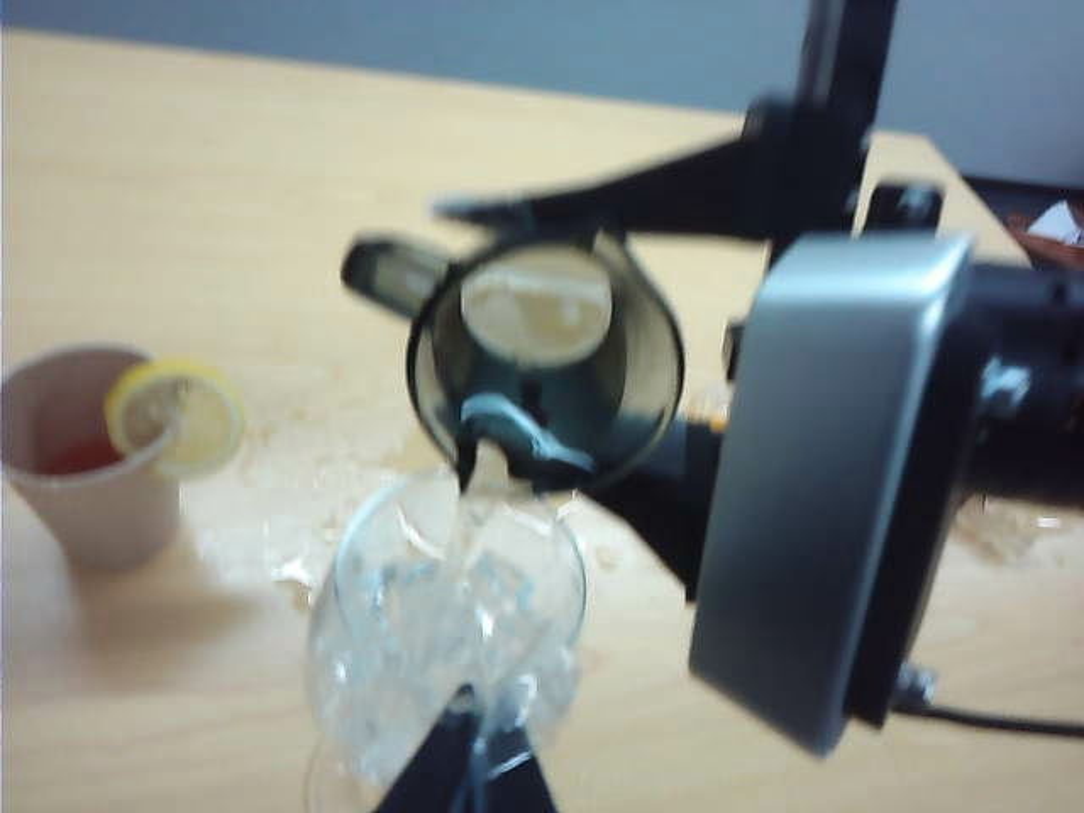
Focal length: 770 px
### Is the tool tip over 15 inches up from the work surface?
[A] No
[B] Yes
A

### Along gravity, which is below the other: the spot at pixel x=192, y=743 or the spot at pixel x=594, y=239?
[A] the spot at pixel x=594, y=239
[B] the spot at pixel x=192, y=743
B

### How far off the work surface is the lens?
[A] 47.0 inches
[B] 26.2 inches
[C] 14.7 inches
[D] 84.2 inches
C

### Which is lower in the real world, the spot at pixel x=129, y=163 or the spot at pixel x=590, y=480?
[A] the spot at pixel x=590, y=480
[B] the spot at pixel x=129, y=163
B

